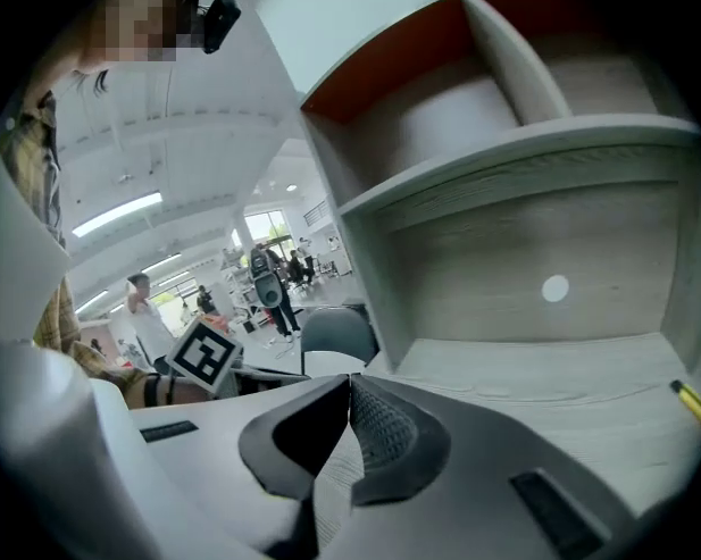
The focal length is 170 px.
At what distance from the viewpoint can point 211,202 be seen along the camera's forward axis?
2557 millimetres

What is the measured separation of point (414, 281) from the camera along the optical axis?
1.198ft

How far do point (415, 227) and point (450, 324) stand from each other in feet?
0.738

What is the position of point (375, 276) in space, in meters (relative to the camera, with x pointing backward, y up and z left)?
(-0.308, 0.006, -0.045)

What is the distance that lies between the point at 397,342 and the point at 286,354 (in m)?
2.249

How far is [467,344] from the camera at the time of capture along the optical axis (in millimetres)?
318

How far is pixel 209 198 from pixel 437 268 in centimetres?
386.1

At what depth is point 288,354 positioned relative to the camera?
7.043 ft

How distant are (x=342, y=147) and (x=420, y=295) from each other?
0.349 metres

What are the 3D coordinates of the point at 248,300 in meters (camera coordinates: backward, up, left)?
(-3.462, -0.436, 2.271)

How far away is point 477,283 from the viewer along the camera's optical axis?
0.282m

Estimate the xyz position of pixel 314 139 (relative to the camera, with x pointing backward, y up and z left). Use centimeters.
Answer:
(-23.5, 23.1, 5.9)

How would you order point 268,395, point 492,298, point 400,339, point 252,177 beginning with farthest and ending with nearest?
1. point 252,177
2. point 400,339
3. point 492,298
4. point 268,395

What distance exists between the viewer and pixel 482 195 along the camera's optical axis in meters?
0.216

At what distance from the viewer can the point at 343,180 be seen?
0.276 meters

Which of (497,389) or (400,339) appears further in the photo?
(400,339)

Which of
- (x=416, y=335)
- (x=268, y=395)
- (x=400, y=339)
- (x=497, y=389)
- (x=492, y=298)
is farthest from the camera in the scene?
(x=416, y=335)

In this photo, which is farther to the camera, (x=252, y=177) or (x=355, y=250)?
(x=252, y=177)

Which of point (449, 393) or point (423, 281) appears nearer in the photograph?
point (449, 393)

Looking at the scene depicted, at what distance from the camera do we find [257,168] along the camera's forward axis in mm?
2443

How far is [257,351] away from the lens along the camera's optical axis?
8.228ft

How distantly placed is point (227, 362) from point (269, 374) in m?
0.062
